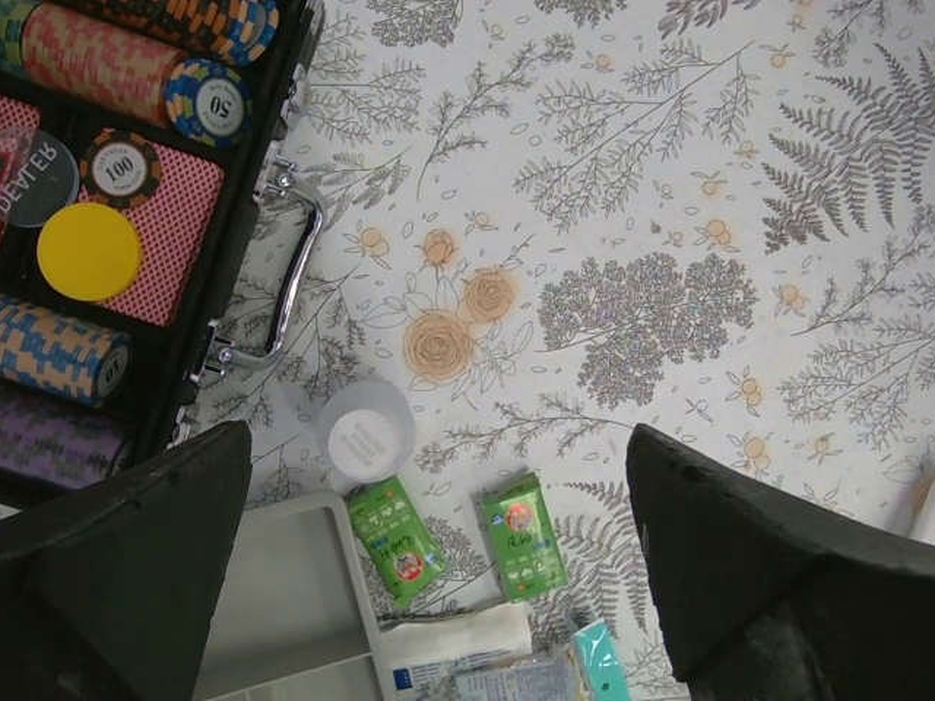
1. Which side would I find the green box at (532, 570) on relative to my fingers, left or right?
Confirmed: right.
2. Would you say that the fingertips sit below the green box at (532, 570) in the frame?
No.
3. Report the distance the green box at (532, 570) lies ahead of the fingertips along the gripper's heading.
2.0 in more.
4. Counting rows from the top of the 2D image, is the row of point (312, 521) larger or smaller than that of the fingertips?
The row number is larger for point (312, 521).
